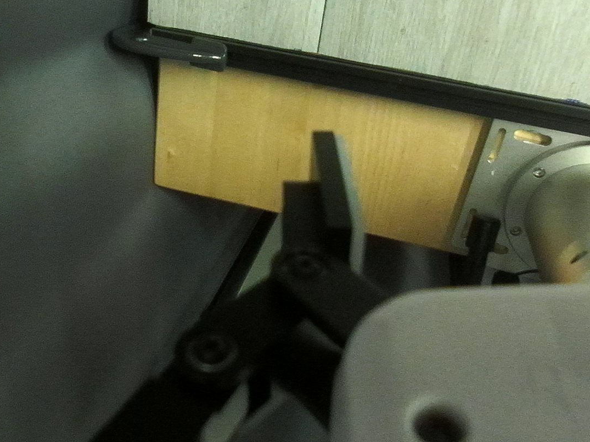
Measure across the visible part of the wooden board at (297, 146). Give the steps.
Physical span ≈ 28.9 cm
Edges: (158, 116), (466, 184)
Apparent span = √((466 - 158)² + (184 - 116)²) = 315 px
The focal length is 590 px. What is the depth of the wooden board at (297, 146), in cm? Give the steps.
Depth = focal length · physical span / apparent span = 590 · 28.9 / 315 = 54.1 cm
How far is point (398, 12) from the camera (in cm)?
47.6
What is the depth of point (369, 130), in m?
0.516
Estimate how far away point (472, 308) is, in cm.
7.9
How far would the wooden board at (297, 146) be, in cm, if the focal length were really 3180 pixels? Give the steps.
Depth = focal length · physical span / apparent span = 3180 · 28.9 / 315 = 291.8 cm
